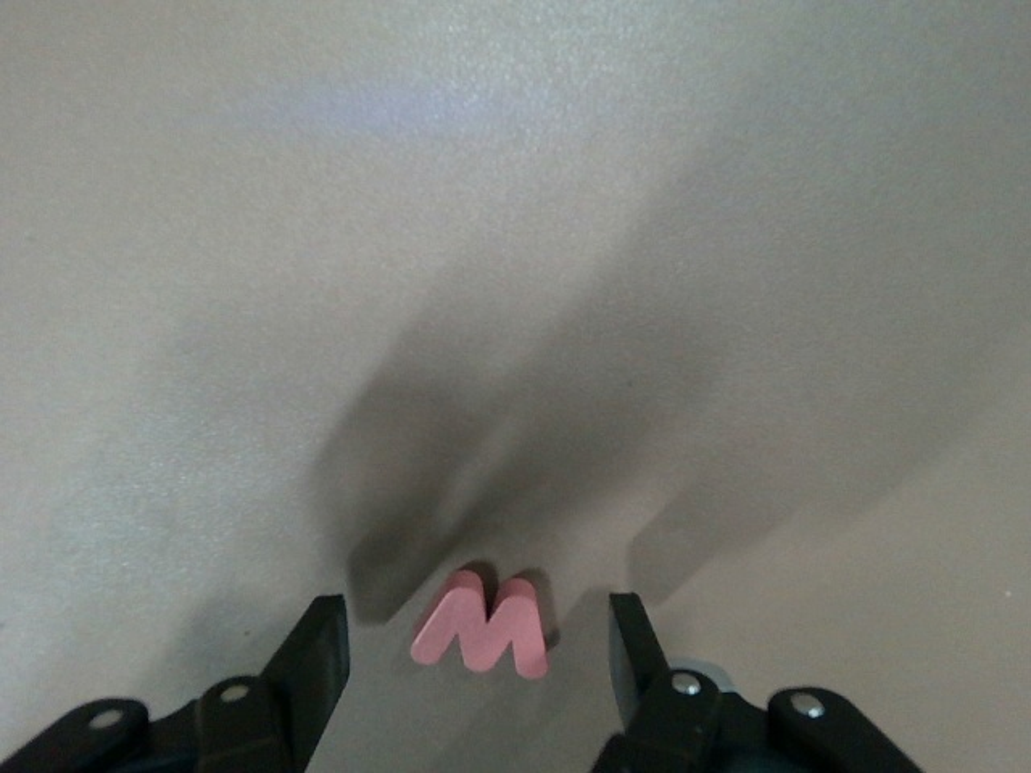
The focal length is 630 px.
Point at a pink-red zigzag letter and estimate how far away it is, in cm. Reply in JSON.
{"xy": [456, 612], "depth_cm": 15.6}
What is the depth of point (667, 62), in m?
0.133
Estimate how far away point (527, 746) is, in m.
0.177
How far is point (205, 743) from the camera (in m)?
0.094
